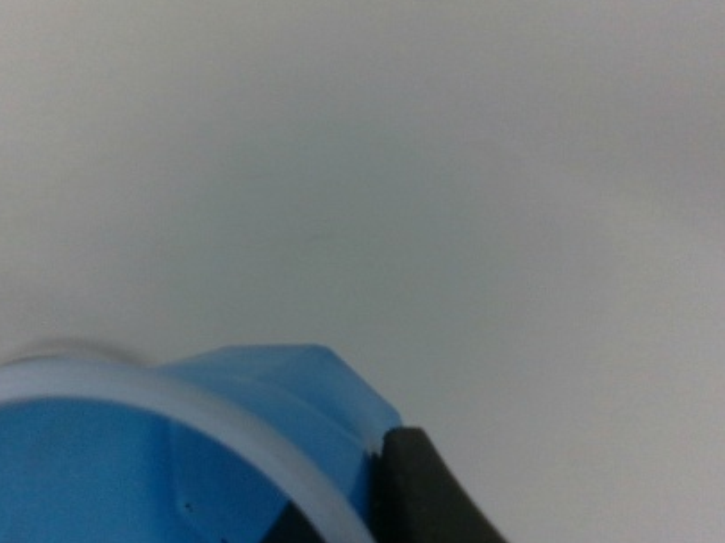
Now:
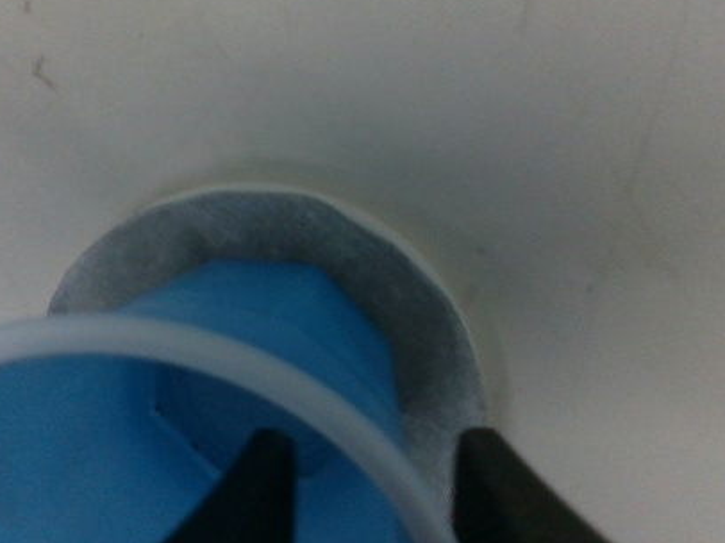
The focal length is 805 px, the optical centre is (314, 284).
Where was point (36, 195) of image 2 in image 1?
out of view
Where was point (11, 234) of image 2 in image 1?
out of view
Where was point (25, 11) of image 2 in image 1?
out of view
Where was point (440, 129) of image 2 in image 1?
[127, 326]
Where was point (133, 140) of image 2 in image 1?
out of view
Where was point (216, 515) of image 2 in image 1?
on the gripper
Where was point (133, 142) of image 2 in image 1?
out of view
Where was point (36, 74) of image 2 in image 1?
out of view
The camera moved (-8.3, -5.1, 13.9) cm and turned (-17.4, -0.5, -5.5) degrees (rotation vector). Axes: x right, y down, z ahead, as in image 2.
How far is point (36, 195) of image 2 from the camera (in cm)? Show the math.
Match in image 1: out of view, so can't triangulate
Depth ≈ 15.0 cm
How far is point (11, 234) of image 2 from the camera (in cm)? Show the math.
Match in image 1: out of view, so can't triangulate
Depth ≈ 15.1 cm
